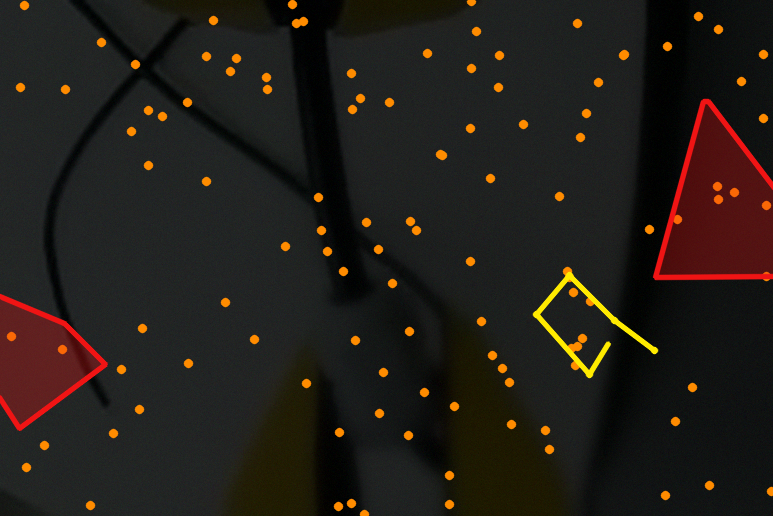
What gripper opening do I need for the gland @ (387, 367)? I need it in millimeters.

18 millimeters.

